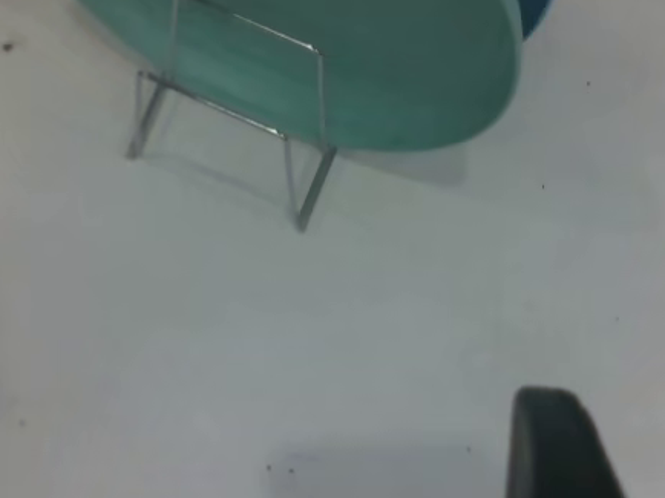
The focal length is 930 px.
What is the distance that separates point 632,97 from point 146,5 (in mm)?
238

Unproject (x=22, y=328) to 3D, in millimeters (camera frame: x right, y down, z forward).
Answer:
(-136, 35, 408)

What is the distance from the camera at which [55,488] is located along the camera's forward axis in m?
0.395

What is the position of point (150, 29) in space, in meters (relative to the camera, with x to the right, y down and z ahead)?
(-0.081, -0.098, 0.414)

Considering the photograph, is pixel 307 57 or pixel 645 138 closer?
pixel 307 57

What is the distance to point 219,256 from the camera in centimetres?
42.4

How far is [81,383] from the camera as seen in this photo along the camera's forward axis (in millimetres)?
405

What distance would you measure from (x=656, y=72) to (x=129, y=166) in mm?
263

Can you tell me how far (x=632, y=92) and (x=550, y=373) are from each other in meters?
0.147

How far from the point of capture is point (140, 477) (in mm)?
399

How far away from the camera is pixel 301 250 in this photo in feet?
1.405

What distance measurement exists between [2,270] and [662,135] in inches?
12.51

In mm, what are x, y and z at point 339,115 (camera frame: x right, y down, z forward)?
(3, -60, 416)

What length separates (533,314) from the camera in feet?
1.418

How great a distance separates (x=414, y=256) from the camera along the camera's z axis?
433mm

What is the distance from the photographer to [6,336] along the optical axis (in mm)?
407

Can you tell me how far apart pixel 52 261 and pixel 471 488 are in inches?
8.26

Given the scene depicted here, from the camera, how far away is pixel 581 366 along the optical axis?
429mm

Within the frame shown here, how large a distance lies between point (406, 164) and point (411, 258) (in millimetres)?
46
